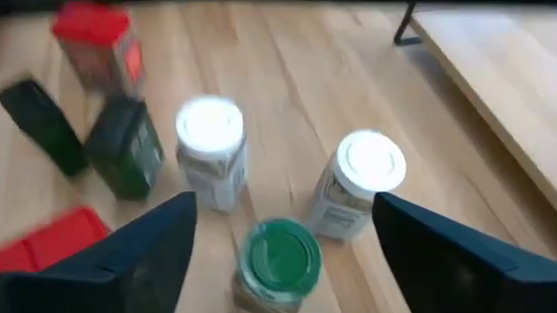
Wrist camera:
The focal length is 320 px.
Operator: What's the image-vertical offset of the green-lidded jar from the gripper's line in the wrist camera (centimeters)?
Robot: down: 5.8
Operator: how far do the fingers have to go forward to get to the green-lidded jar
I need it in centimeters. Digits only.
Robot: 4.2
